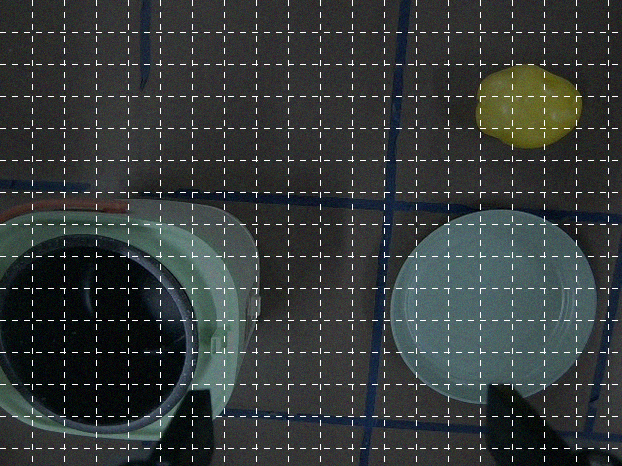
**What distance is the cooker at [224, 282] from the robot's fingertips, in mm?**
158 mm.

